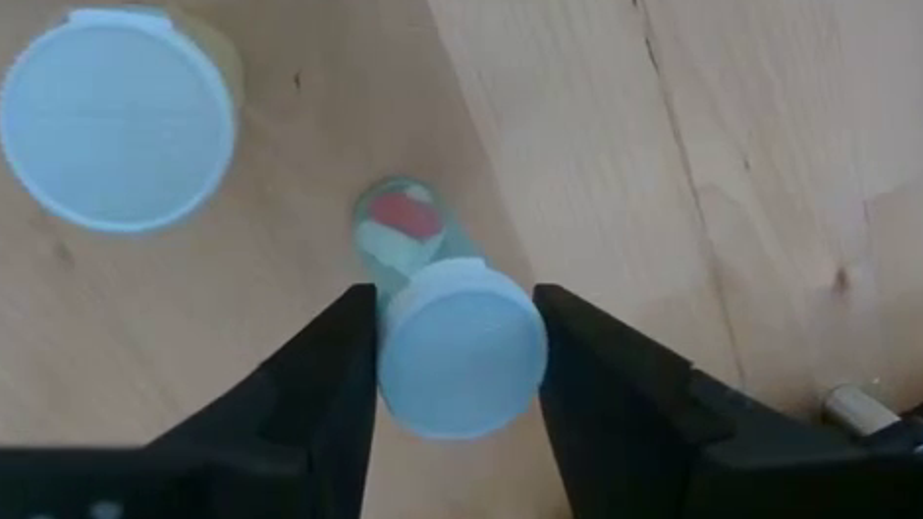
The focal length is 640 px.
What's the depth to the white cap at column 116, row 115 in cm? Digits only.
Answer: 7.2
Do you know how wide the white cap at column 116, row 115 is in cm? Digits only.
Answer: 2.5
